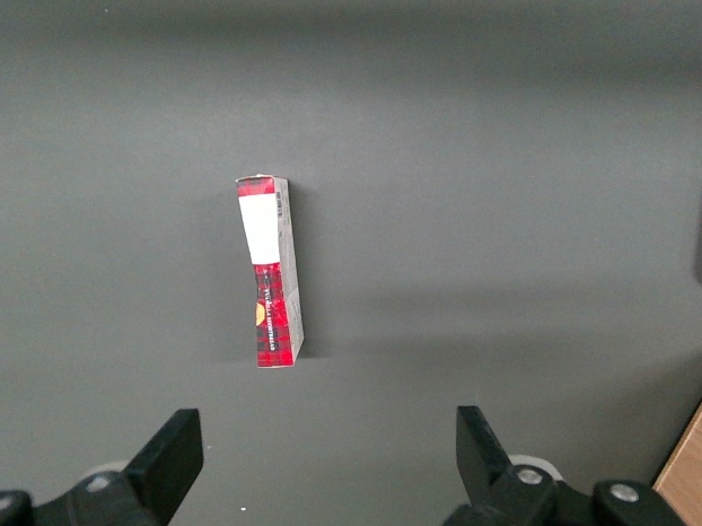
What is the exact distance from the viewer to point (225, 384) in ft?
1.84

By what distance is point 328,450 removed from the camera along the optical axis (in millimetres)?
578

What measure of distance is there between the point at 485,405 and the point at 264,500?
0.33m

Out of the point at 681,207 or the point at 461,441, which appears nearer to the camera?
the point at 461,441

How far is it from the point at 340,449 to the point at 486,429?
504 millimetres

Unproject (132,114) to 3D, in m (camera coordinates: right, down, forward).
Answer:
(-0.248, -0.168, 0.501)

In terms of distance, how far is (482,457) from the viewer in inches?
4.21

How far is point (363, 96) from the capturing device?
49.4 cm

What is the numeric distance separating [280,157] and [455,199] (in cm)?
20.9

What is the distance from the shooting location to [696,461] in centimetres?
52.9

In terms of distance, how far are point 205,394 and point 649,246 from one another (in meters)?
0.58

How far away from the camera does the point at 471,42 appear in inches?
18.92

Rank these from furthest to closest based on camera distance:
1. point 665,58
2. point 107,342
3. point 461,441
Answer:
point 107,342 → point 665,58 → point 461,441

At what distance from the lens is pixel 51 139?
0.51m

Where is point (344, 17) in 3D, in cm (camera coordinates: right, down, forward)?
(-0.7, -26.7, 47.9)

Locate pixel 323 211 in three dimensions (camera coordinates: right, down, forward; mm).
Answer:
(-32, -60, 518)

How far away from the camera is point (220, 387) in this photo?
562 millimetres

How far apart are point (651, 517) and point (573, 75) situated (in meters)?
0.51

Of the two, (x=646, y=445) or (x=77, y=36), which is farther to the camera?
(x=646, y=445)

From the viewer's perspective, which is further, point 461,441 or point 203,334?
point 203,334

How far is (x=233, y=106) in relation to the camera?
498 mm

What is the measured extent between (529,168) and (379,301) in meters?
0.23

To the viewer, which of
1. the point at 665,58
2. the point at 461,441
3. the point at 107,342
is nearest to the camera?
the point at 461,441
